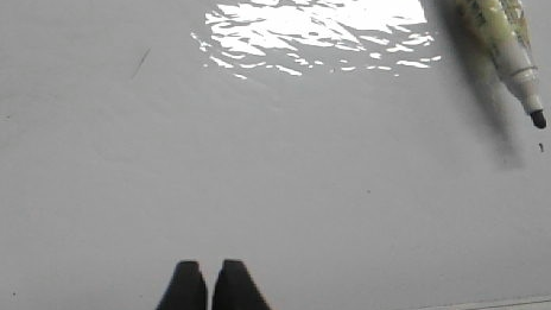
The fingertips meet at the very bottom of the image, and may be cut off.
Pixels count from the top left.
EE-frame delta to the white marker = 12.7 centimeters right, 3.4 centimeters up and 16.6 centimeters forward
